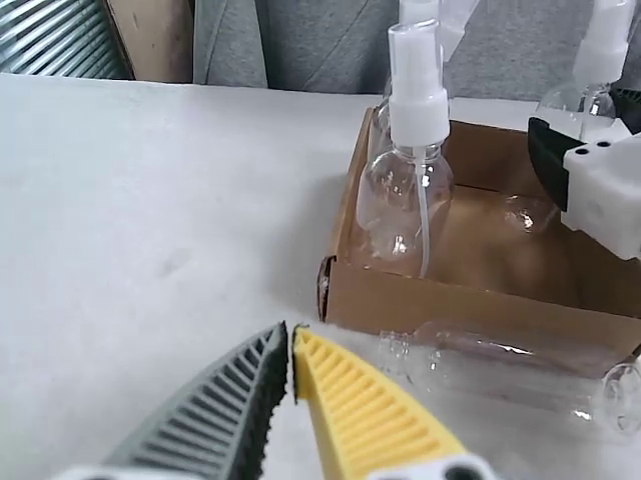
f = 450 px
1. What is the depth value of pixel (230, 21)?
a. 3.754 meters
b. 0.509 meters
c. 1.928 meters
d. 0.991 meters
b. 0.509 meters
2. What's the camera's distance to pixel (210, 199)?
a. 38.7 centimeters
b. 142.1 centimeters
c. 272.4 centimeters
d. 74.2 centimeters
a. 38.7 centimeters
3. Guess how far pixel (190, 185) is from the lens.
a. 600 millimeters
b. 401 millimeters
b. 401 millimeters
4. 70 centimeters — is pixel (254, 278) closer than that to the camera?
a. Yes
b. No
a. Yes
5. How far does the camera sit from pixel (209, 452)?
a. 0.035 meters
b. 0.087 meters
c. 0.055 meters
b. 0.087 meters
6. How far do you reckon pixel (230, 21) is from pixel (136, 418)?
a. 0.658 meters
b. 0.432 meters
b. 0.432 meters
